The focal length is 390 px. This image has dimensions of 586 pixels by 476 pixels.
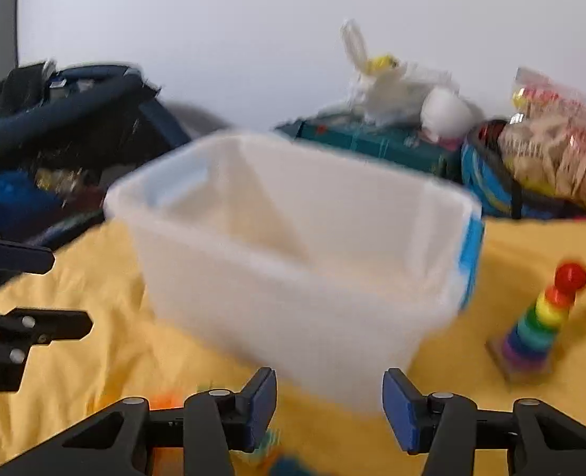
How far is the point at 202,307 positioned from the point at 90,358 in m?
0.12

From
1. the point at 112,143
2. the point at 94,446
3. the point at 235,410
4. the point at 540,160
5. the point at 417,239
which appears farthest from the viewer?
the point at 112,143

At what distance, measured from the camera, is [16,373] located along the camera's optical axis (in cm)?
15.3

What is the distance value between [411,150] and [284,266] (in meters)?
0.43

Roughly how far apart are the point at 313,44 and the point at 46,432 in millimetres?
825

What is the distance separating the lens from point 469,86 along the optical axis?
639 mm

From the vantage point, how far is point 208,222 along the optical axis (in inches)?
16.24

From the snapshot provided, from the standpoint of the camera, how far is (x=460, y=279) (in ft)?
0.71

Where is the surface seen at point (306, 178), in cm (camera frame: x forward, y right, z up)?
(38.3, 1.2, 5.8)

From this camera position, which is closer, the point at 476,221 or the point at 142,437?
the point at 142,437

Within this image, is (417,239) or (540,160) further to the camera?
(540,160)

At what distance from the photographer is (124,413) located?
77 mm

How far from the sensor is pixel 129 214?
0.27m

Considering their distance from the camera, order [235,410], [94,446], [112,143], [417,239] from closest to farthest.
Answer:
[94,446]
[235,410]
[417,239]
[112,143]

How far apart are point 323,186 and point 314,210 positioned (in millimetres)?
28

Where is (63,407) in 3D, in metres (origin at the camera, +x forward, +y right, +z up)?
(0.264, -0.195, -0.132)

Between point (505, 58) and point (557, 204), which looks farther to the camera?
point (505, 58)

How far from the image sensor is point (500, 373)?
12.55 inches

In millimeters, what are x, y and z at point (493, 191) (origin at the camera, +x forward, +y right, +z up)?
(512, 284, 73)

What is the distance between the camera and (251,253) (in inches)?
9.11

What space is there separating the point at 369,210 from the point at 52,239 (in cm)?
62.5

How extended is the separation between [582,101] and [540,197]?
228mm

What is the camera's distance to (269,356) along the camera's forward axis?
292 millimetres
